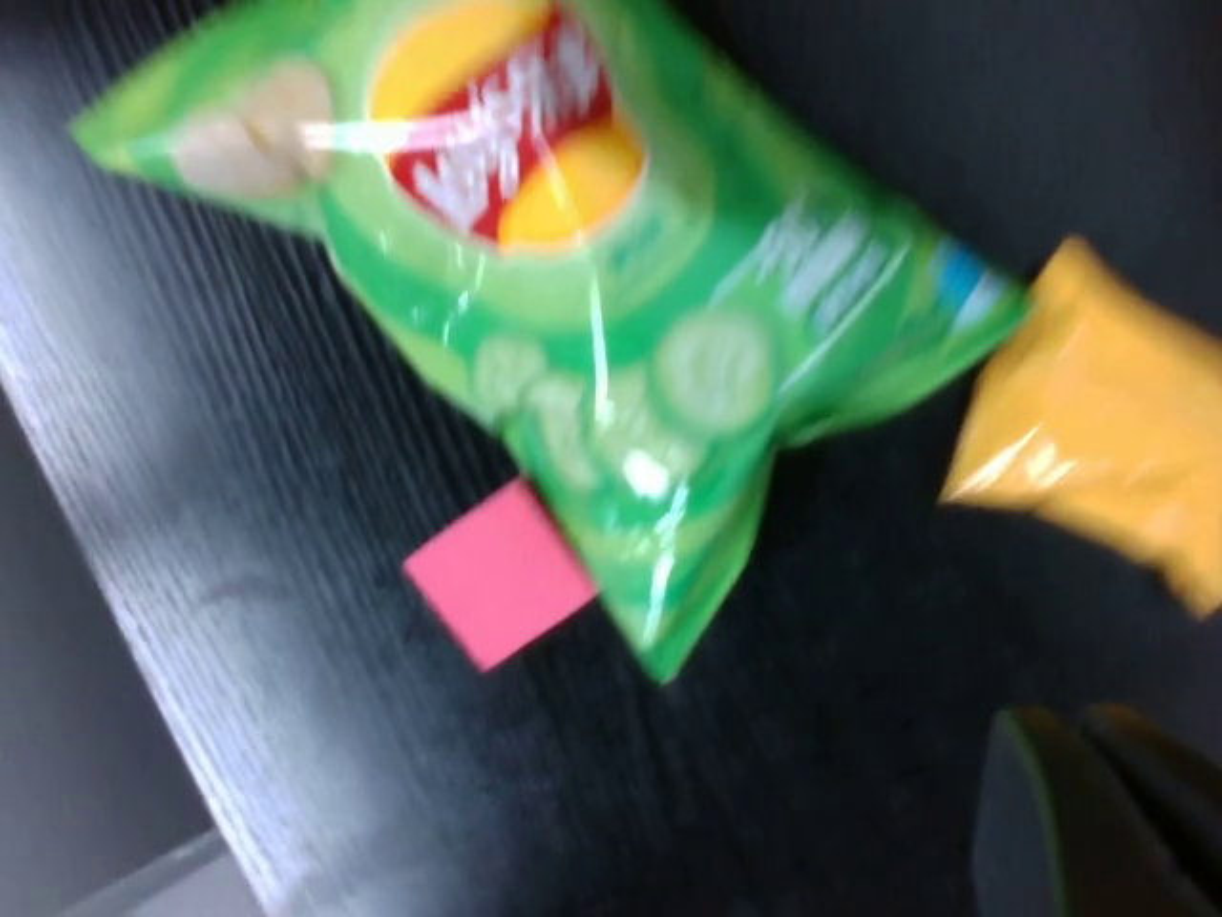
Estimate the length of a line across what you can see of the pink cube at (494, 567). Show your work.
True span ≈ 3.8 cm
Edge pixels: (459, 518), (543, 634)
Span in the image = √((543 - 459)² + (634 - 518)²) = 143 px
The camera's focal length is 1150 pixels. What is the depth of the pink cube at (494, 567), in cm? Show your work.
Depth = focal length · true span / span in the image = 1150 · 3.8 / 143 = 30.6 cm
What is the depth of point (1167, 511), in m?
0.311
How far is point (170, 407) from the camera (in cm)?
32.0
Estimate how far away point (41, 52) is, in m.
0.311
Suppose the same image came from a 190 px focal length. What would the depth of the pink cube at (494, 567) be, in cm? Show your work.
Depth = focal length · true span / span in the image = 190 · 3.8 / 143 = 5.0 cm
